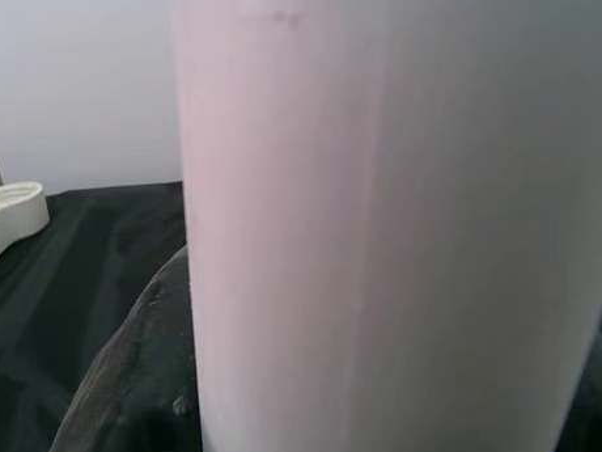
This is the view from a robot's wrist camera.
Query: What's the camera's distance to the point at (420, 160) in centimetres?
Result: 4.7
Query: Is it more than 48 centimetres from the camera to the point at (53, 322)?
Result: no
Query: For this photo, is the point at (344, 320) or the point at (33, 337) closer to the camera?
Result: point at (344, 320)
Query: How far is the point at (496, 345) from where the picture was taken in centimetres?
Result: 5.7
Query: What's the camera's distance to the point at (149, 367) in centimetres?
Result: 6.1
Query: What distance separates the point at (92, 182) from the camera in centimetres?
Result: 56.8
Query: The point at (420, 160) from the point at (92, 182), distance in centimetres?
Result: 57.3
